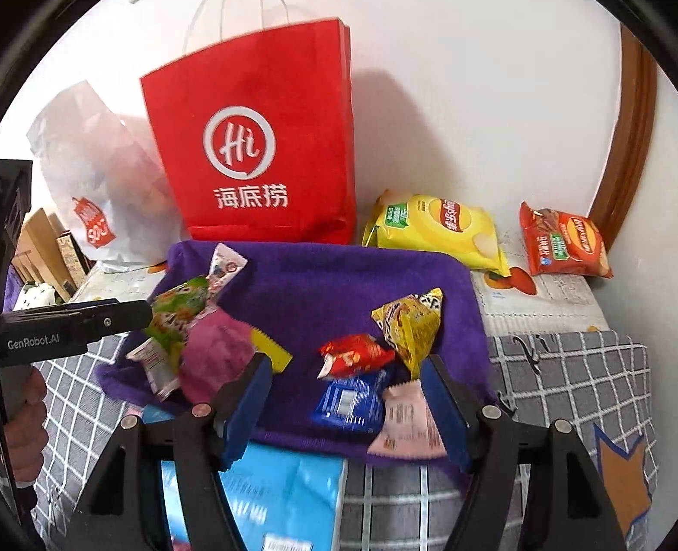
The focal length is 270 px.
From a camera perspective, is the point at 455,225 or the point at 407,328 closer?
the point at 407,328

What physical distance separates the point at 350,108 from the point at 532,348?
12.05 inches

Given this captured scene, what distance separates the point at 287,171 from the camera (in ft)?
0.842

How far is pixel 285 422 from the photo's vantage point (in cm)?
18.6

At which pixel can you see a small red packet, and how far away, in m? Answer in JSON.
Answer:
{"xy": [354, 352], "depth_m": 0.186}

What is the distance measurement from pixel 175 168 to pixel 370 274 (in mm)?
268

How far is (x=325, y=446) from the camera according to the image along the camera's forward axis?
0.146 m

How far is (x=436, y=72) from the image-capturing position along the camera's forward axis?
0.844 feet

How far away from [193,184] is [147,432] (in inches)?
11.77

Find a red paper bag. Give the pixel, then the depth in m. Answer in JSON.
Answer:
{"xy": [263, 146], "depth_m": 0.239}

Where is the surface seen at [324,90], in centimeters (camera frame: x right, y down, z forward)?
(-1.4, -16.2, 19.2)

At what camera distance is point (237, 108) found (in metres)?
0.210

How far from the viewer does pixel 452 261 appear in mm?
272

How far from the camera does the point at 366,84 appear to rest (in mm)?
285

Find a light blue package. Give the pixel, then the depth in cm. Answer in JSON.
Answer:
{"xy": [276, 493], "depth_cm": 10.7}

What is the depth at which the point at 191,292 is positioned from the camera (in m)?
0.224

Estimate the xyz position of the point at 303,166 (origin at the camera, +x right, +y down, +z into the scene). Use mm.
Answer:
(-36, -110, 250)

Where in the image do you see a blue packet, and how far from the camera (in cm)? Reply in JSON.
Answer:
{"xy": [348, 400], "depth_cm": 18.4}

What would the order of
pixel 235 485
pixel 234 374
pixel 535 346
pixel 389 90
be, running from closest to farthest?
1. pixel 235 485
2. pixel 234 374
3. pixel 535 346
4. pixel 389 90

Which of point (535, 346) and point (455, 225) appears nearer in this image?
point (535, 346)

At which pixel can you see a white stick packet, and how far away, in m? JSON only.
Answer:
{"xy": [225, 265], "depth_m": 0.285}

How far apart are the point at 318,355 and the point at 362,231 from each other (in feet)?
0.599

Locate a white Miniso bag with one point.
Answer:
[99,189]
